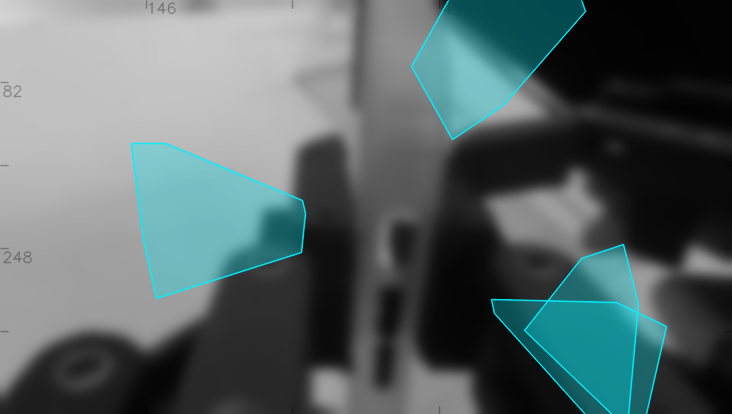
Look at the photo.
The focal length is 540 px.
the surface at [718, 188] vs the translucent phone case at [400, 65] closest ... The translucent phone case at [400, 65].
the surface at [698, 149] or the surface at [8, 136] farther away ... The surface at [8, 136].
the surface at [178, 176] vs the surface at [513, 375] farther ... The surface at [178, 176].
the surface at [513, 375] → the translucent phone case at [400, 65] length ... 0.05 m.
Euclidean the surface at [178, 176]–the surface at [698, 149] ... 0.24 m.
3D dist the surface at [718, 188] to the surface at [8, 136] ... 0.31 m.
